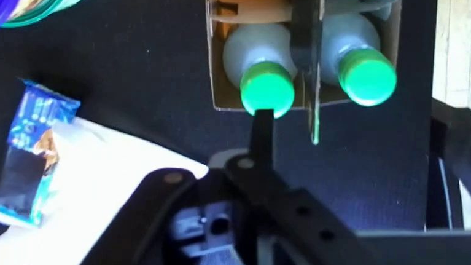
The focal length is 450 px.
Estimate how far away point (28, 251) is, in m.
0.395
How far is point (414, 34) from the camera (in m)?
0.380
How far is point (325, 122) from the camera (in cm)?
39.8
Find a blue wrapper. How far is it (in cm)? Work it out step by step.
Location: (29, 150)
Edge pixels: (7, 149), (56, 165)
Apparent span = √((56 - 7)² + (165 - 149)²) = 52 px
Real span ≈ 4.1 cm
Distance = focal length · real span / apparent span = 450 · 4.1 / 52 = 35.5 cm
